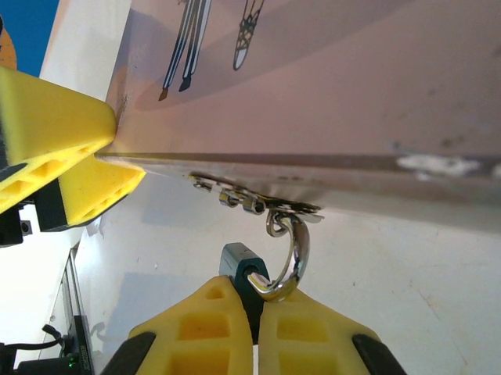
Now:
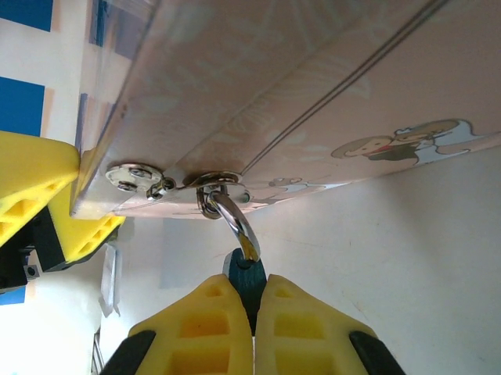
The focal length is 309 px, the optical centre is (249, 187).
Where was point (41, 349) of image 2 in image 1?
[15, 251]
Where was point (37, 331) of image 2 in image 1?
hidden
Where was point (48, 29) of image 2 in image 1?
out of view
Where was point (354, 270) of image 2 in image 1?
[434, 264]
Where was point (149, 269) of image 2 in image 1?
[153, 201]
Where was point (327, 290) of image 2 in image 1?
[390, 275]
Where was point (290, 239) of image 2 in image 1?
[353, 213]
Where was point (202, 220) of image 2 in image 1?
hidden
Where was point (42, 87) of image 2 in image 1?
out of view
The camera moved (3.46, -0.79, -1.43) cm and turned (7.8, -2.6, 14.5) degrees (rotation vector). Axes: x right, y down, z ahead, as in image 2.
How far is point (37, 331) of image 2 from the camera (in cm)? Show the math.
In image 1: hidden, so can't triangulate
Estimated depth ≈ 57.9 cm
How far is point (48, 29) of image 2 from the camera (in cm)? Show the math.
In image 1: out of view, so can't triangulate
Estimated depth ≈ 60.1 cm
